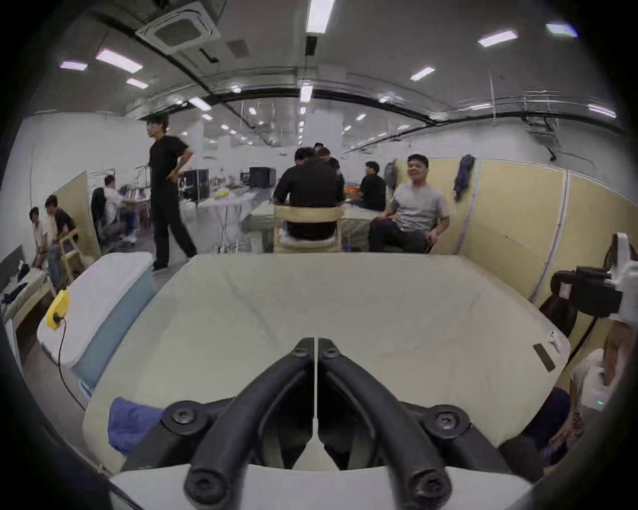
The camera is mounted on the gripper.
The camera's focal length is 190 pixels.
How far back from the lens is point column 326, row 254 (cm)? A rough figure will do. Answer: That's 112 cm.
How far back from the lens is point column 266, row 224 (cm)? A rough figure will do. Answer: That's 200 cm.
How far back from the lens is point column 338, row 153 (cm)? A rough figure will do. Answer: That's 598 cm.
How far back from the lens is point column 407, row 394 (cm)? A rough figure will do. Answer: That's 36 cm.
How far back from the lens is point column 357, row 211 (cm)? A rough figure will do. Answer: That's 254 cm.
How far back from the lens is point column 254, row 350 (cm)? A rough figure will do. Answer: That's 48 cm.
